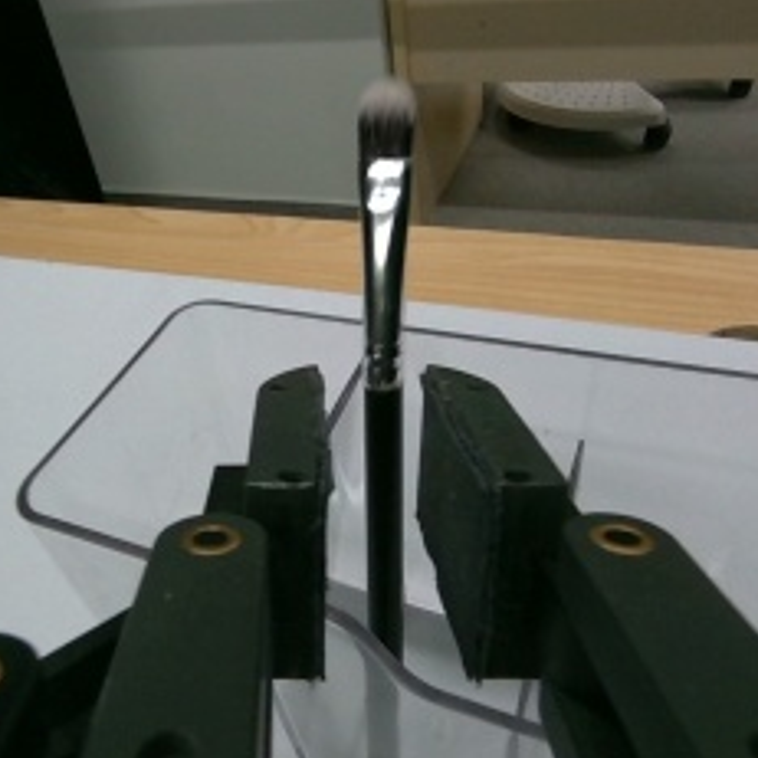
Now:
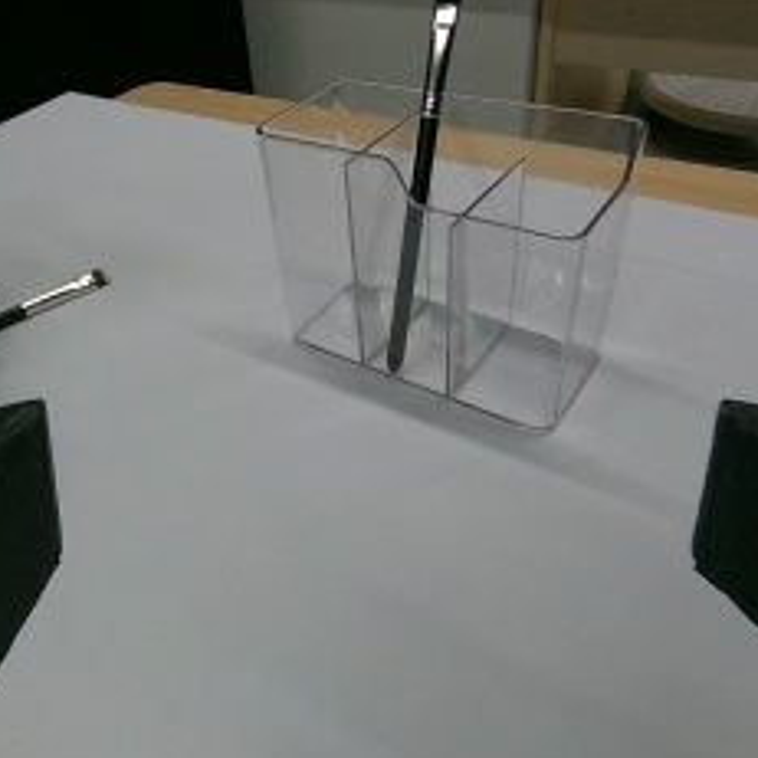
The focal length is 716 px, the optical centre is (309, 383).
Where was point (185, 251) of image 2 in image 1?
out of view
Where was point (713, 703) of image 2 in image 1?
out of view
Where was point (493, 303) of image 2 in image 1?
out of view
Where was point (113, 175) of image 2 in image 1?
out of view
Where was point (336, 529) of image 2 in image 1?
out of view
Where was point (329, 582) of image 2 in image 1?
out of view
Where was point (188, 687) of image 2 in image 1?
out of view
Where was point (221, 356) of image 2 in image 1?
out of view
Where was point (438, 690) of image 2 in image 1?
out of view
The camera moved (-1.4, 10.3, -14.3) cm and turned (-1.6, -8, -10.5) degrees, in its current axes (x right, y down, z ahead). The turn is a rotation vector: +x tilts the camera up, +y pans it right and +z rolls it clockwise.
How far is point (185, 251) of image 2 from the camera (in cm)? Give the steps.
Same point in image 1: out of view, so can't triangulate
Depth: about 41.0 cm
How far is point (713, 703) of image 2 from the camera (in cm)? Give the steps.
Same point in image 1: out of view, so can't triangulate
Depth: about 19.0 cm
